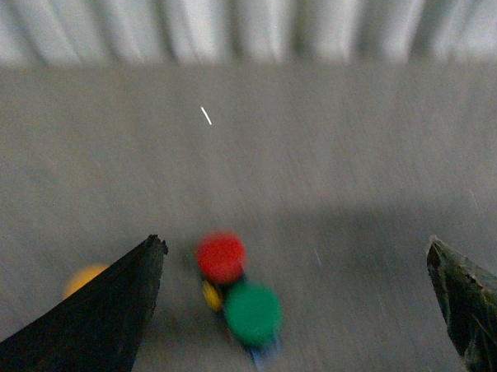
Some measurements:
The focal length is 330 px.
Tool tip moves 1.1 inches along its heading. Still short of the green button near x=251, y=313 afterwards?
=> yes
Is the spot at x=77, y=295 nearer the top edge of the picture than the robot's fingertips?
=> no
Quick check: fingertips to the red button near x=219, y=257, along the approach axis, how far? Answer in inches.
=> around 4.4 inches
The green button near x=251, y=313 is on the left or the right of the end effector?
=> left
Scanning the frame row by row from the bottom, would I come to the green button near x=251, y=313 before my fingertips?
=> yes
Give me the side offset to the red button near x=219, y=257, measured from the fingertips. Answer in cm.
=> left: 4.2 centimeters
